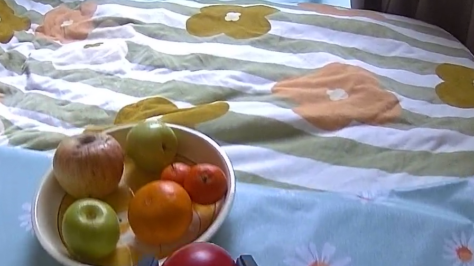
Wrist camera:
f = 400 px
**Hey, how wide's the orange at 160,207, in mm? No need to be exact. Just the number.**
58

**Tell which is farther away: the orange at 160,207 or the bowl.**
bowl

